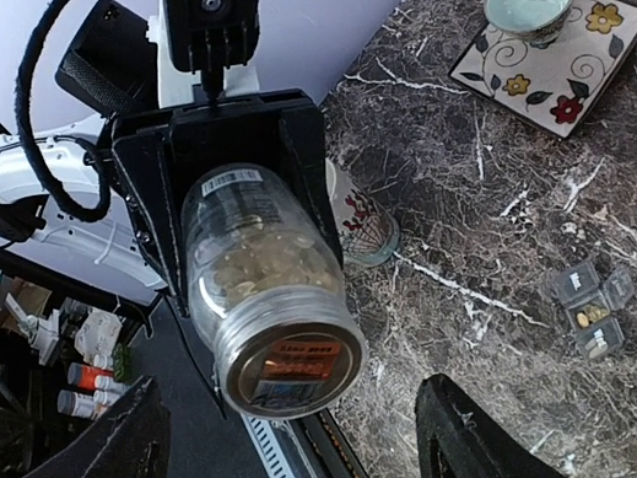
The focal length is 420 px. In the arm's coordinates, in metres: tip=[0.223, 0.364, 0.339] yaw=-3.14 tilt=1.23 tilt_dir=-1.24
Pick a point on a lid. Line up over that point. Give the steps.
Lid: pixel (291, 344)
Going straight down, the gripper lands at: (317, 401)
Error right in the image: about 0.005 m (as if seen from straight overhead; perspective puts the point's pixel left of the landing spot)
Error up in the image: about 0.011 m
Image right, in the arm's axes = (cos(yaw), sin(yaw)) = (cos(-3.14), sin(-3.14)) = (-1.000, -0.002)
Image up, in the arm's axes = (-sin(yaw), cos(yaw)) = (0.002, -1.000)
Move = error right * image right + error up * image up = 0.005 * (-1.000, -0.002) + 0.011 * (0.002, -1.000) = (-0.005, -0.011) m
Goal = tip + move = (0.223, 0.364) + (-0.005, -0.011) = (0.218, 0.353) m
Distance to move = sqrt((-0.005)^2 + (-0.011)^2) = 0.012 m
Lined up already (within 0.02 m)? 0.012 < 0.02, so yes
